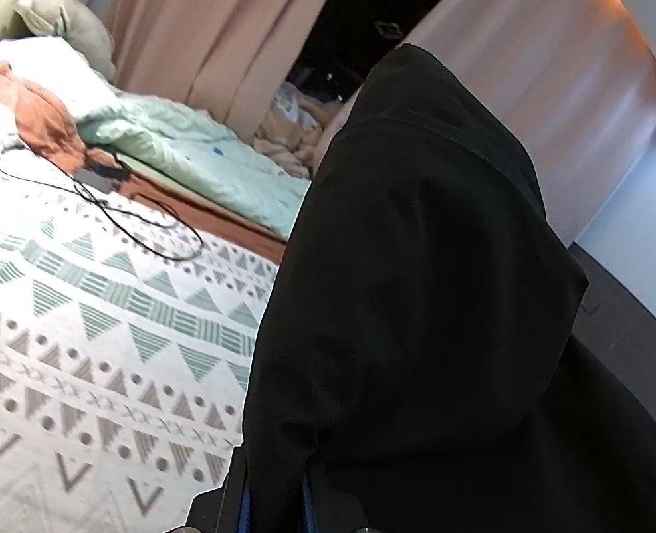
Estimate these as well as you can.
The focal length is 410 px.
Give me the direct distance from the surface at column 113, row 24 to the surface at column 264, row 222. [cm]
115.7 centimetres
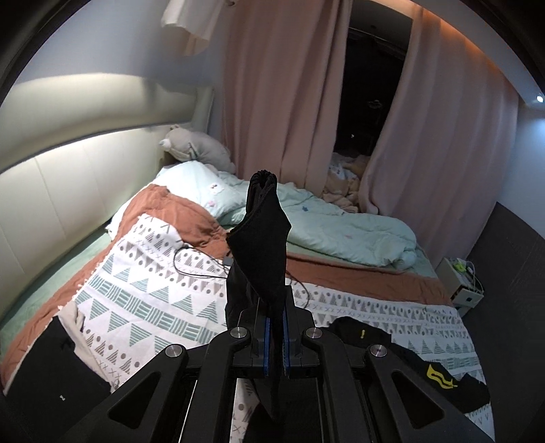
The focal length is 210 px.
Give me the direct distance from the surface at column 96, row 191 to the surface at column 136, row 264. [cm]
37.3 centimetres
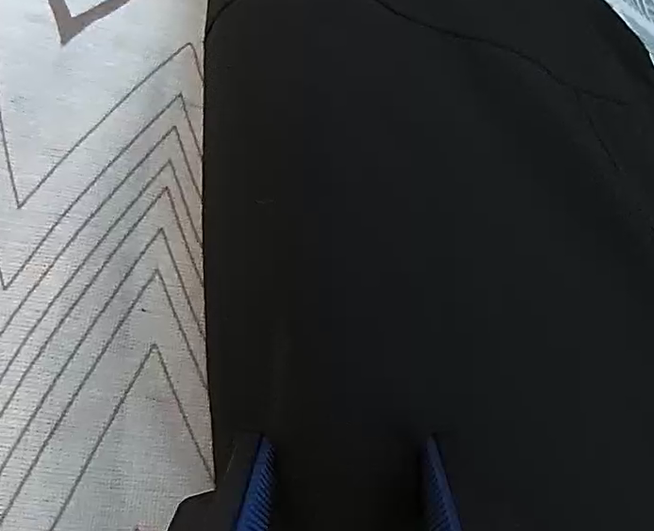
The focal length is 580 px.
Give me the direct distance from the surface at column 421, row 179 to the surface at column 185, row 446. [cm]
10.1 centimetres
